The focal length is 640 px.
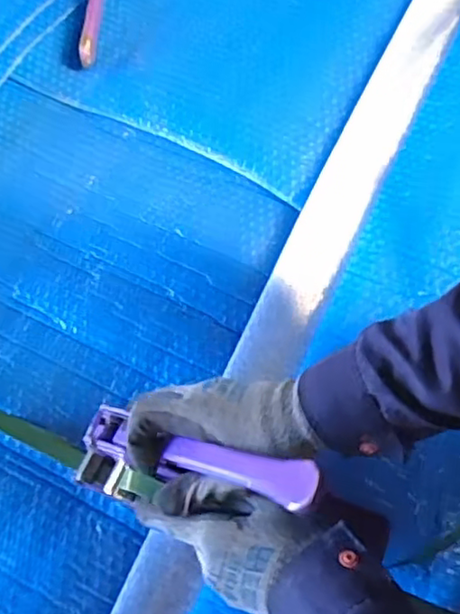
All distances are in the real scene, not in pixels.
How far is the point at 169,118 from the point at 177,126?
0.014 meters

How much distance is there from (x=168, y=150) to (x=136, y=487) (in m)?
0.359

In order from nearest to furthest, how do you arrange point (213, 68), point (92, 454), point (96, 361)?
point (92, 454) < point (96, 361) < point (213, 68)

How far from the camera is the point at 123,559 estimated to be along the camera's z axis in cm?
52.1

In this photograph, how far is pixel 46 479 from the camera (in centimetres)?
55.7

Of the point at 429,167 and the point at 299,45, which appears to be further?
the point at 299,45

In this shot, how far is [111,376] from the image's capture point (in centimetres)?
58.5

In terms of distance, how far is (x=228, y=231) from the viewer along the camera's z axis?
2.058ft

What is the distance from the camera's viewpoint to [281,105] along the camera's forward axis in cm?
66.8

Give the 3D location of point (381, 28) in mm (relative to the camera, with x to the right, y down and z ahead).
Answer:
(172, -314, 711)

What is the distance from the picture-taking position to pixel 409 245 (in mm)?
596

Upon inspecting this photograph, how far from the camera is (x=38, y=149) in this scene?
693 millimetres

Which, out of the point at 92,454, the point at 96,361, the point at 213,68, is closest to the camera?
the point at 92,454

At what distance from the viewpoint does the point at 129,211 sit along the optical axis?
654mm

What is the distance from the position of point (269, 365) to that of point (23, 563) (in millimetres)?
254

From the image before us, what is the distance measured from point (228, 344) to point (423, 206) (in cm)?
23.1

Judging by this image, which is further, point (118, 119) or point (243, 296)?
point (118, 119)

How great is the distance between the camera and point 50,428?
0.568 meters

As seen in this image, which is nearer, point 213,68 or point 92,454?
point 92,454

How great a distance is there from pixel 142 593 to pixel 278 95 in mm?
491

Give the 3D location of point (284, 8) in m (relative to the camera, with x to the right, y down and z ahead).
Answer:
(0.063, -0.342, 0.730)

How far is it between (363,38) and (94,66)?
0.300 metres

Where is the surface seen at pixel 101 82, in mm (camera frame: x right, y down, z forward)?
(-140, -248, 717)
